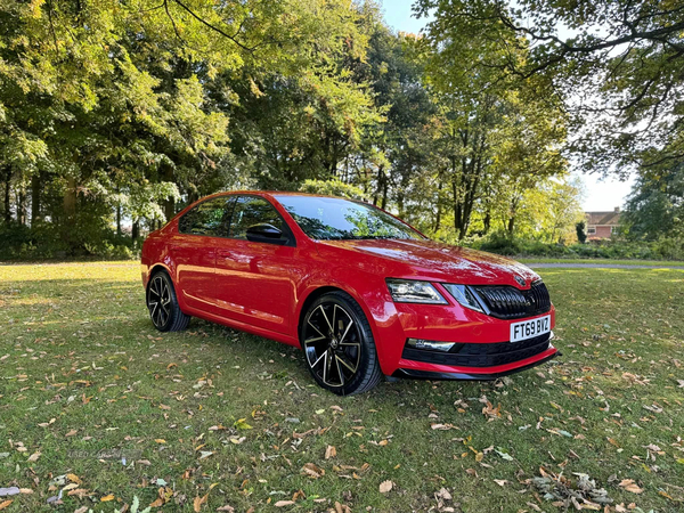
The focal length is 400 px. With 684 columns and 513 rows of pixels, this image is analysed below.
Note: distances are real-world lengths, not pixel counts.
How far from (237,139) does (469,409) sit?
17.1m

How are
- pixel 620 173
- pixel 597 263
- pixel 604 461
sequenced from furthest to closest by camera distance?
pixel 597 263
pixel 620 173
pixel 604 461

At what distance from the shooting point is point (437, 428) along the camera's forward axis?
275cm

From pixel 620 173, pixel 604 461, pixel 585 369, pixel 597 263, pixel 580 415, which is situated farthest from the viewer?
pixel 597 263

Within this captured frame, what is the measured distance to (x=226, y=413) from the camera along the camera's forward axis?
113 inches

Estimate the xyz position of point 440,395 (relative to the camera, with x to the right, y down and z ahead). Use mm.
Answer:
(801, 1125, 3250)

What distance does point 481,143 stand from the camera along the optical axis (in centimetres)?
2417

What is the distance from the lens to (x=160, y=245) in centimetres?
499

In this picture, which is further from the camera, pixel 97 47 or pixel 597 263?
pixel 597 263

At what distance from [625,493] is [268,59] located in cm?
959

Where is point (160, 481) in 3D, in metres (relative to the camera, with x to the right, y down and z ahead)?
(-0.97, 1.20, 2.13)

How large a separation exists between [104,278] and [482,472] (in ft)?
32.9

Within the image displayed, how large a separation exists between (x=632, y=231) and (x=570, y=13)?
33.0 m

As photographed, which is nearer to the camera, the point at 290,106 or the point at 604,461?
the point at 604,461

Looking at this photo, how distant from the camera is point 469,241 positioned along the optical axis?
23703mm

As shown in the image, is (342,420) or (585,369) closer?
(342,420)

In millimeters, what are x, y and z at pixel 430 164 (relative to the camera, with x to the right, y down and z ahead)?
(5115, -5313, 23172)

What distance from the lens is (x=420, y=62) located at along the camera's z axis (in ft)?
30.7

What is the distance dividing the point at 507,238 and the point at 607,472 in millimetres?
20600

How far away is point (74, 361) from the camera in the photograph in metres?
3.84

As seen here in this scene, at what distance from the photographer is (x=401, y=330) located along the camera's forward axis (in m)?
2.71

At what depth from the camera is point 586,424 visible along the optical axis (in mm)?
2891

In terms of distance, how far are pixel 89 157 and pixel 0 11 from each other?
478 cm
